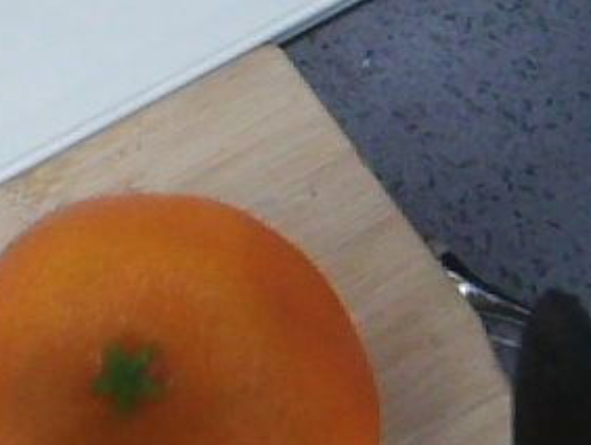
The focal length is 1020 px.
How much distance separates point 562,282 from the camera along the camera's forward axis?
9.44 inches

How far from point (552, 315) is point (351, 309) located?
0.112m

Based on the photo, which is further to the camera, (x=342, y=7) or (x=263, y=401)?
(x=342, y=7)

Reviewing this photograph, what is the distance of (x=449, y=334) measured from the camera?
21.8 centimetres

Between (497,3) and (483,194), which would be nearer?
(483,194)

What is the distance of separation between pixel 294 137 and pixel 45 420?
10.1 cm

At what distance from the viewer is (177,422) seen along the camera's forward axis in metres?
0.154

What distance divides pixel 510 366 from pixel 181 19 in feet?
0.376

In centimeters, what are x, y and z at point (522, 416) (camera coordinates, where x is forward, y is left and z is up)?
(10.9, -2.3, -2.0)

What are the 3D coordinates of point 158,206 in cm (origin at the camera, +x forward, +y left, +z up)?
(17.2, 2.3, 0.3)

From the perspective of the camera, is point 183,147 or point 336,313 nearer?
point 336,313

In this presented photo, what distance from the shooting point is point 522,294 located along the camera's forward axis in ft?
0.780

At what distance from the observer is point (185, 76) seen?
0.238 m

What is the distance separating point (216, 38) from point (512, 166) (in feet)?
0.254

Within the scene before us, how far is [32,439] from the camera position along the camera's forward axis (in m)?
0.154

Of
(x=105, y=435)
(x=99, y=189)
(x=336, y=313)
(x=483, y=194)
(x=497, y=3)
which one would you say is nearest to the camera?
(x=105, y=435)

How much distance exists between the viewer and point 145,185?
226mm

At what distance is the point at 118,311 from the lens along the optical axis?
0.158m

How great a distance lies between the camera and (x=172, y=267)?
6.39 inches

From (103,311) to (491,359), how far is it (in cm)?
9.2

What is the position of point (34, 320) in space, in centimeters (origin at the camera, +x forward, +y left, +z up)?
(15.9, 4.1, -1.5)

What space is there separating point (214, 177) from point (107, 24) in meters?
0.058

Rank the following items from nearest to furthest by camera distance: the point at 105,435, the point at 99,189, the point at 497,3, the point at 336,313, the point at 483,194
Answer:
the point at 105,435 < the point at 336,313 < the point at 99,189 < the point at 483,194 < the point at 497,3
